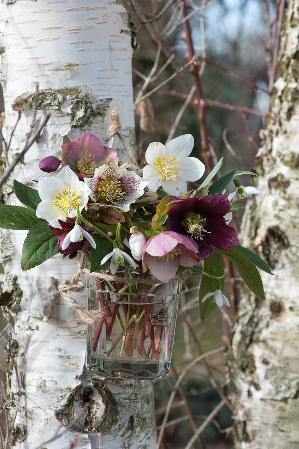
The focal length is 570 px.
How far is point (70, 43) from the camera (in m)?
0.598
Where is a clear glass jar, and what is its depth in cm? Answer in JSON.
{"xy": [131, 327], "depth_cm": 53.7}
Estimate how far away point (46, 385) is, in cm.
59.8
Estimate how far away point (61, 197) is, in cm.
51.5
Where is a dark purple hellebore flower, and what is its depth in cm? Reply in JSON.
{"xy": [204, 223], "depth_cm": 51.9}
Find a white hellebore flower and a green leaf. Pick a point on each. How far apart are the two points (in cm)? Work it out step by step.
White hellebore flower: at (115, 185), depth: about 52.0 cm
Green leaf: at (210, 285), depth: about 56.4 cm
Difference in the image plane: about 13.2 cm
Depth difference = 56.4 - 52.0 = 4.4 cm
Straight-line distance = sqrt(difference in the image plane^2 + depth difference^2) = sqrt(13.2^2 + 4.4^2) = 13.9 cm
